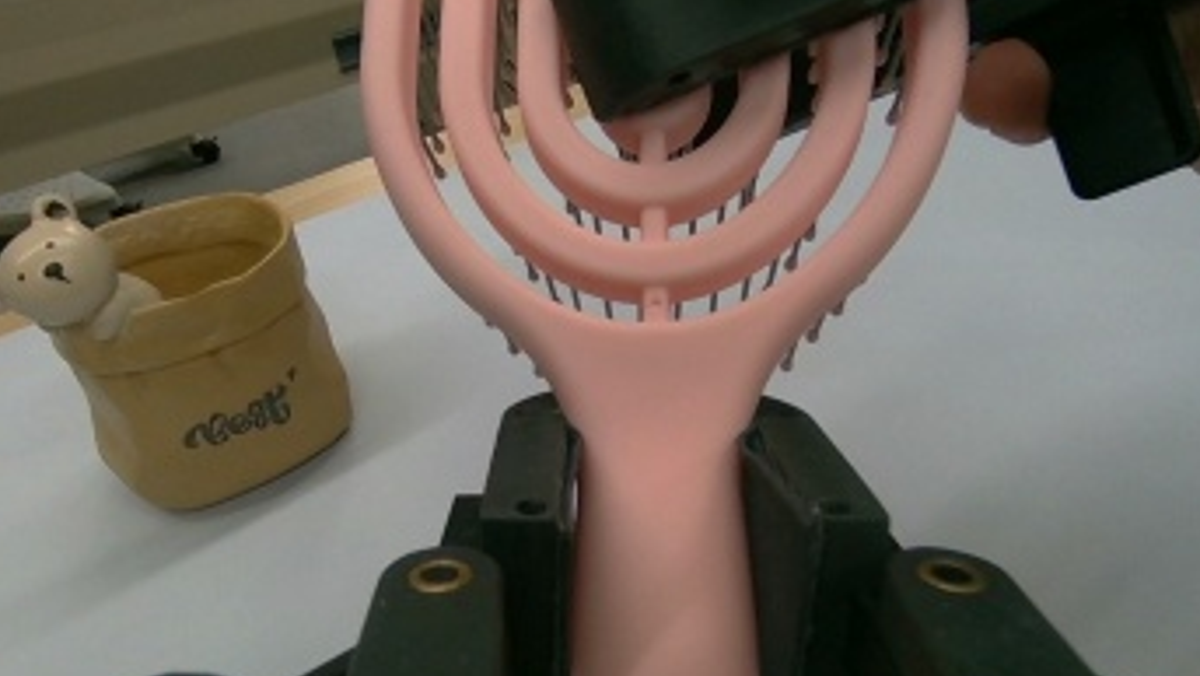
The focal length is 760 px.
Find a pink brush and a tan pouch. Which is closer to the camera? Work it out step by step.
Pink brush: at (655, 362), depth ≈ 8.0 cm
Tan pouch: at (218, 387), depth ≈ 22.9 cm
Compare the depths: 8.0 < 22.9
Closer to the camera: pink brush
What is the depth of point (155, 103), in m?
1.258
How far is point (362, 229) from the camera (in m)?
0.393
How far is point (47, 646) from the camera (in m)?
0.223
